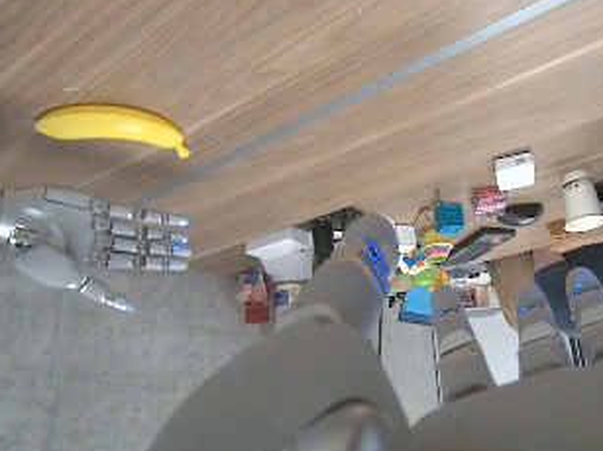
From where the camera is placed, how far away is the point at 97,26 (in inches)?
21.08

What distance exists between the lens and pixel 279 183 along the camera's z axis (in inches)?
32.83

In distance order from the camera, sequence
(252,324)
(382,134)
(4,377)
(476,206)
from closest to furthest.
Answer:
(382,134)
(476,206)
(4,377)
(252,324)

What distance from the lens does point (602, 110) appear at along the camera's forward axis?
600 millimetres

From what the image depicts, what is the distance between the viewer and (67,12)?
0.52 meters

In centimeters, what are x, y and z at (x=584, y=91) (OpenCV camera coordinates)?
(40.8, -18.5, 56.4)

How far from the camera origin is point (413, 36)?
506 millimetres

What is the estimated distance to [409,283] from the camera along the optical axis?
148.3 cm

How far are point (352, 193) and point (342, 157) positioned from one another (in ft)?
0.43

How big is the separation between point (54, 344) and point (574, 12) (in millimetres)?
1157

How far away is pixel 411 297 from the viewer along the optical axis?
170.5 cm

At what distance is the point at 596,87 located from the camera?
55.4 cm

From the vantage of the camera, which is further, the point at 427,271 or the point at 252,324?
the point at 252,324

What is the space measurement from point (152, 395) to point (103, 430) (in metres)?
0.13

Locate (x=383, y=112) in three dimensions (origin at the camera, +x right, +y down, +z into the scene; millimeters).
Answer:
(123, -151, 637)

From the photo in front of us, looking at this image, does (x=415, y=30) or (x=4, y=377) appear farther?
(x=4, y=377)

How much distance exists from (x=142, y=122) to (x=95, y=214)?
0.413 ft
